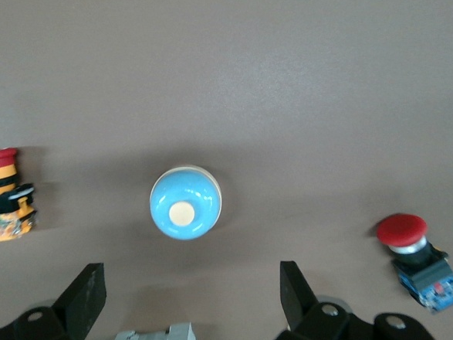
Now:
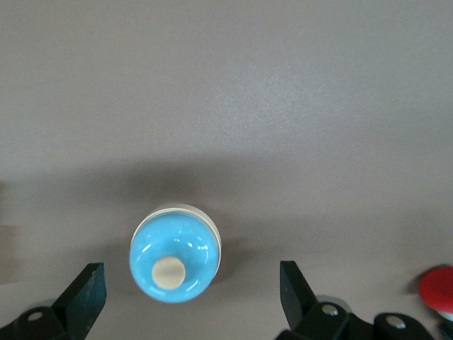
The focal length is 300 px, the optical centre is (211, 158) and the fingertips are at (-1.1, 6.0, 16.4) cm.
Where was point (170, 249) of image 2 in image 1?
[182, 196]
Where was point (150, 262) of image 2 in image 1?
[167, 206]
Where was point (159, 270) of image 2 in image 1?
[174, 211]
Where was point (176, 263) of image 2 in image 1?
[187, 206]
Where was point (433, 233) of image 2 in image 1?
[390, 189]
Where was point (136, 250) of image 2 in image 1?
[155, 200]
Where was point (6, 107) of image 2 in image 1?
[48, 87]
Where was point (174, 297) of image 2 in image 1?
[185, 234]
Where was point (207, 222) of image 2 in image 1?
[211, 180]
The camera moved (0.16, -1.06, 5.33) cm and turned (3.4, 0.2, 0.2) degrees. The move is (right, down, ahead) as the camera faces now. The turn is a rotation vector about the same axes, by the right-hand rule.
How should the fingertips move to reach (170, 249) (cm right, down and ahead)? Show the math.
Same point in image 1: (182, 196)
Lens distortion: small
With the camera's turn undone = (182, 196) rotated by (-3.4, -0.2, -0.2) degrees = (181, 214)
Shift in y = 214 - 249 = -35 px
Pixels from centre = 214 - 158 = 56 px
Depth = (focal length · move down - pixels from centre · move ahead) / shift = (300 · (-1.06) - 56 · 5.33) / (-35) = (-318 - 298.48) / (-35) = -616.48 / (-35) = 17.6 cm
Right of the camera = (x - centre x) · depth / focal length = (170 - 211) · 17.6 / 300 = -2.4 cm
Down from the camera = (y - centre y) · depth / focal length = (249 - 158) · 17.6 / 300 = 5.3 cm
Offset = (right, down, depth) - fingertips = (-2.4, 5.3, 17.6) - (-1.1, 6.0, 16.4) = (-1.3, -0.7, 1.2) cm
Between the fingers? maybe
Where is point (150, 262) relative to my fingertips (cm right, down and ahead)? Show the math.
Same point in image 1: (167, 206)
Lens distortion: small
With the camera's turn undone = (167, 206) rotated by (-3.4, -0.2, -0.2) degrees = (166, 225)
Shift in y = 225 - 262 = -37 px
Pixels from centre = 225 - 158 = 67 px
Depth = (focal length · move down - pixels from centre · move ahead) / shift = (300 · (-1.06) - 67 · 5.33) / (-37) = (-318 - 357.11) / (-37) = -675.11 / (-37) = 18.2 cm
Right of the camera = (x - centre x) · depth / focal length = (150 - 211) · 18.2 / 300 = -3.7 cm
Down from the camera = (y - centre y) · depth / focal length = (262 - 158) · 18.2 / 300 = 6.3 cm
Offset = (right, down, depth) - fingertips = (-3.7, 6.3, 18.2) - (-1.1, 6.0, 16.4) = (-2.6, 0.3, 1.8) cm
Between the fingers? no
